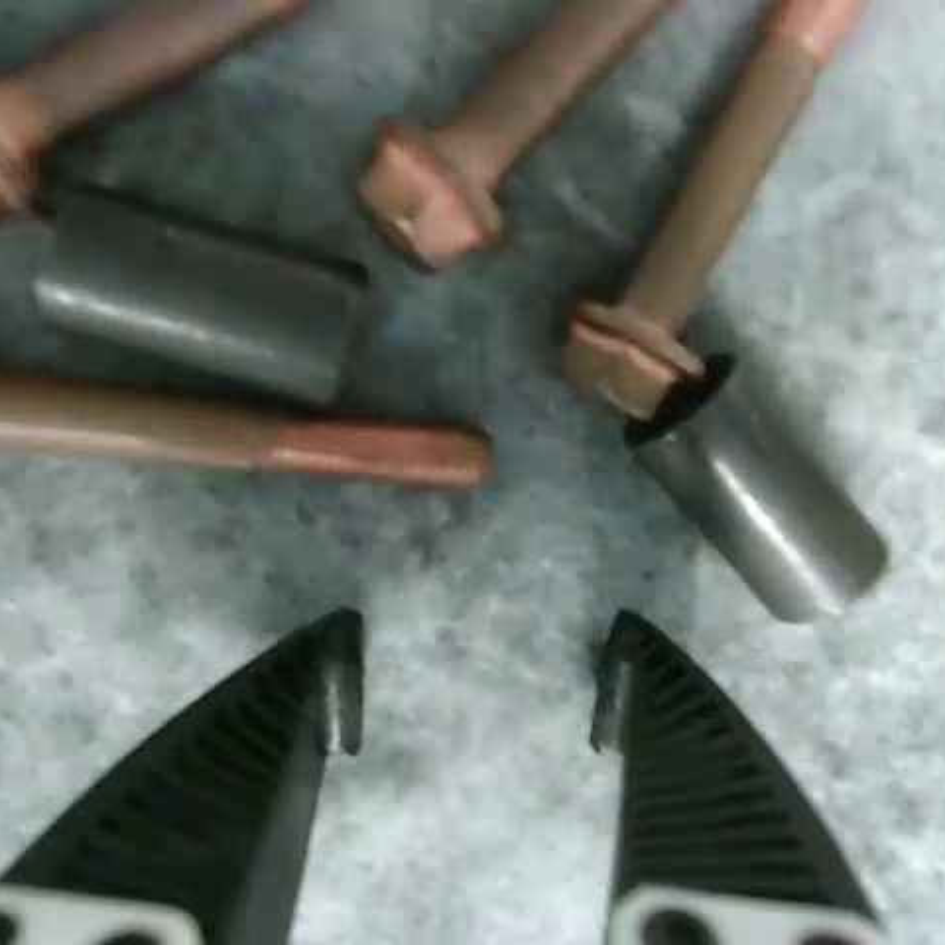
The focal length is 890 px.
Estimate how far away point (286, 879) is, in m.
0.098
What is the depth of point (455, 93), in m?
0.113
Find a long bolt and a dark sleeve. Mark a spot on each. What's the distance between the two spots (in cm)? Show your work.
Long bolt: pixel (150, 418), depth ≈ 11.0 cm
Dark sleeve: pixel (201, 296), depth ≈ 10.3 cm
Offset in the image plane ≈ 1.6 cm
Depth offset = 11.0 - 10.3 = 0.7 cm
Total distance = √(offset in the image plane² + depth offset²) = √(1.6² + 0.7²) = 1.7 cm
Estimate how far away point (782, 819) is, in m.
0.086
